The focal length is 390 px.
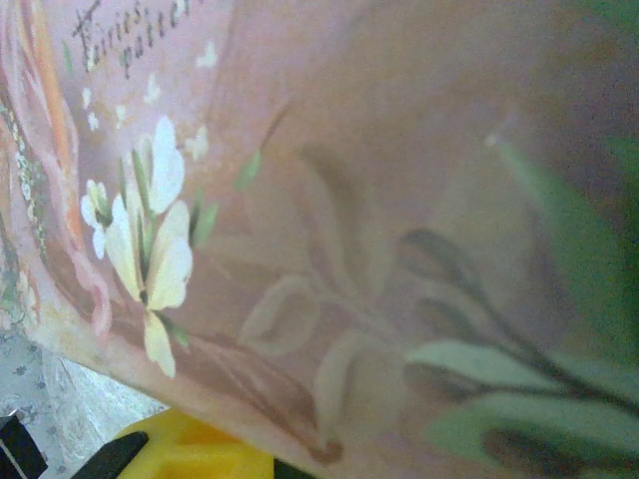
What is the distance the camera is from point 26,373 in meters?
0.521

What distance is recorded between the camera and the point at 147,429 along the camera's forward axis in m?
0.062

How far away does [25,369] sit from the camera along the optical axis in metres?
0.522

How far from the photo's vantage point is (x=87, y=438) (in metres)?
0.390

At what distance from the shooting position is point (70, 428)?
42.8cm

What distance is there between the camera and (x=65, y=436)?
17.59 inches

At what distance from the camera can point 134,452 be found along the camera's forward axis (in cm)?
5.7
